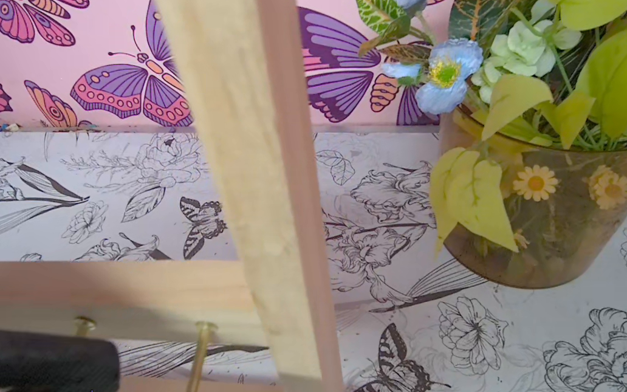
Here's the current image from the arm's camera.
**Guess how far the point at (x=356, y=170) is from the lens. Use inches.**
20.0in

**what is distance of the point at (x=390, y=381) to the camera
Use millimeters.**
350mm

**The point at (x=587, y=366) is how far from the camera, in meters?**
0.345m

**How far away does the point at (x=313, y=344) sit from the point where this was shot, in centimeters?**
9.3cm

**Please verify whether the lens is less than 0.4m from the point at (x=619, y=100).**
Yes

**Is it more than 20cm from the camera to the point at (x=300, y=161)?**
No

